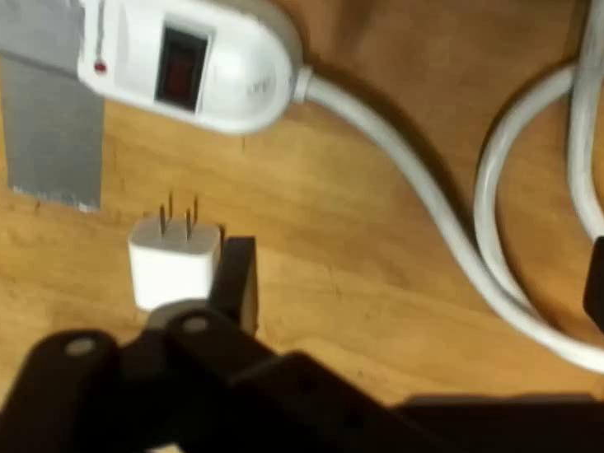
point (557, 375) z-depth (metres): 0.332
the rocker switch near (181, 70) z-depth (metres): 0.229
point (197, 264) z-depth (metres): 0.294
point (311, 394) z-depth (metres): 0.084
